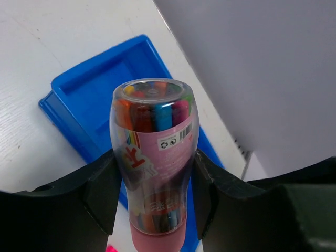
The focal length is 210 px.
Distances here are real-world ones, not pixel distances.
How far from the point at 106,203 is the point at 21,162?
0.226 m

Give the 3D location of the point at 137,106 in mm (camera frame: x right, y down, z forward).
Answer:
(-12, -10, 98)

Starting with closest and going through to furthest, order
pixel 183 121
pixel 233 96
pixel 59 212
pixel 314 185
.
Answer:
1. pixel 314 185
2. pixel 59 212
3. pixel 183 121
4. pixel 233 96

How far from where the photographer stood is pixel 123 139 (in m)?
0.109

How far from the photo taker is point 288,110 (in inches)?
23.57

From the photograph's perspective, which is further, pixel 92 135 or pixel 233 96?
pixel 233 96

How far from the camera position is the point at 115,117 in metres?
0.107

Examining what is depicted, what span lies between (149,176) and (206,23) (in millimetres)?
539

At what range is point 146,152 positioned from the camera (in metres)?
0.107

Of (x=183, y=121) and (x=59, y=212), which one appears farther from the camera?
(x=183, y=121)

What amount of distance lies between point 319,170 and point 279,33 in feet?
1.161

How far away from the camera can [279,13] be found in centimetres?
45.7

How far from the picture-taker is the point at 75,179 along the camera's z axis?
0.281 ft

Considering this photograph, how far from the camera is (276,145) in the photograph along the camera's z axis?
2.296 ft

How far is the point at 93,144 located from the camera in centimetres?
25.7

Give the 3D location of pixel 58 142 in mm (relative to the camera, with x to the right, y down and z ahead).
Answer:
(-157, 21, 304)

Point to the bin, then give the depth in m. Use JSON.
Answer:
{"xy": [105, 89], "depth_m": 0.370}

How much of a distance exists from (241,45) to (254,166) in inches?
16.52
